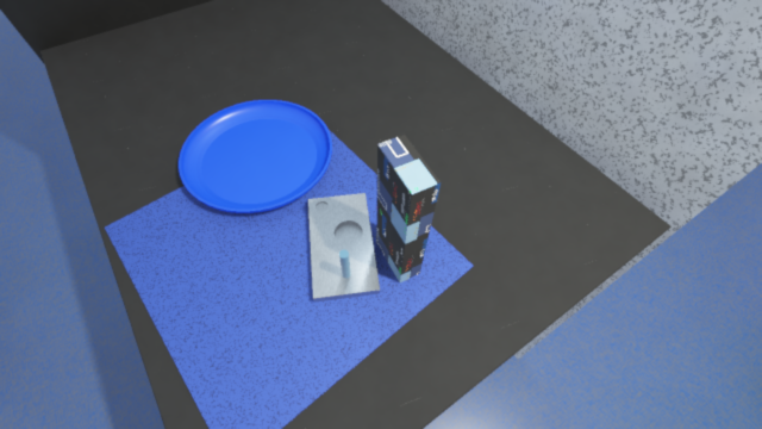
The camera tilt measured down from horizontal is 56°.
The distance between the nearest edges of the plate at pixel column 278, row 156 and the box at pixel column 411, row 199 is 14.0 centimetres.
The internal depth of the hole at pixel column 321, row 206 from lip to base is 0.4 centimetres.
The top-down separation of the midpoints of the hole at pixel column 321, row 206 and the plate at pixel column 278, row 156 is 16.6 centimetres.
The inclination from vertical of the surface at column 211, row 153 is 89°.
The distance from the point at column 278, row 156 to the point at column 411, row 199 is 38.2 centimetres.
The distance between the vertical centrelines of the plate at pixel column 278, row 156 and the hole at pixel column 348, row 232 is 23.3 centimetres.
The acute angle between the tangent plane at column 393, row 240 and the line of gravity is 0°.
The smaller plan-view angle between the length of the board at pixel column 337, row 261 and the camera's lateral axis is 82°.
